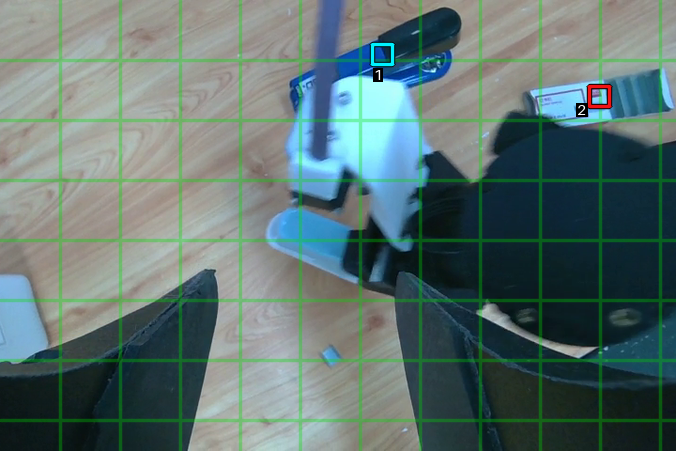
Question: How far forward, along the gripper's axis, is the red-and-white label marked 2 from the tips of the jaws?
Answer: 0.240 m

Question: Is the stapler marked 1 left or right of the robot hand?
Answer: right

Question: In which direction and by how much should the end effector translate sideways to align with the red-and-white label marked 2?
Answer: 0.262 m right

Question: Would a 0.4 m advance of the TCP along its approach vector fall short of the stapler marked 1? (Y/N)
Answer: N

